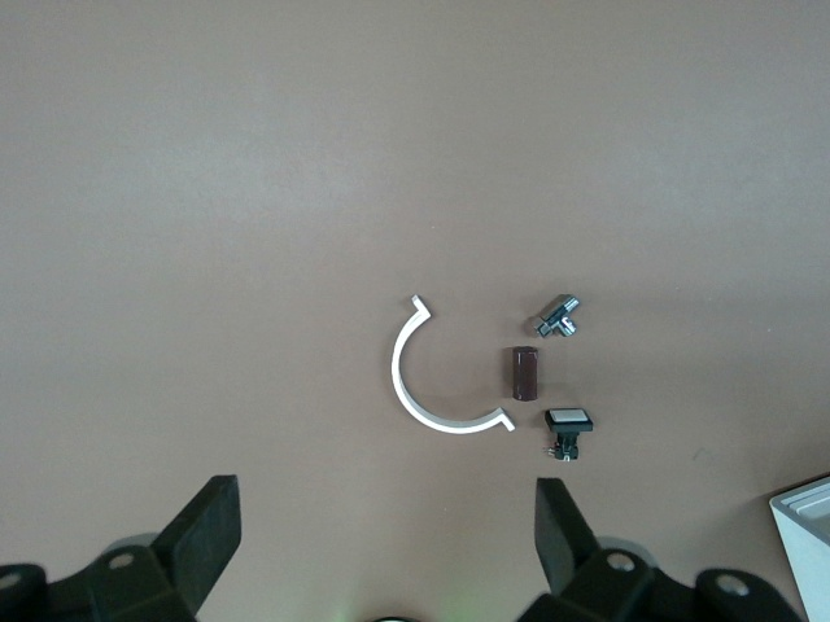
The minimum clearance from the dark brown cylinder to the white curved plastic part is 21 millimeters.
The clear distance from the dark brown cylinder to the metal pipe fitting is 15 millimeters.
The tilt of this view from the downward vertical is 10 degrees.
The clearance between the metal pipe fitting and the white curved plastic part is 93 millimeters.
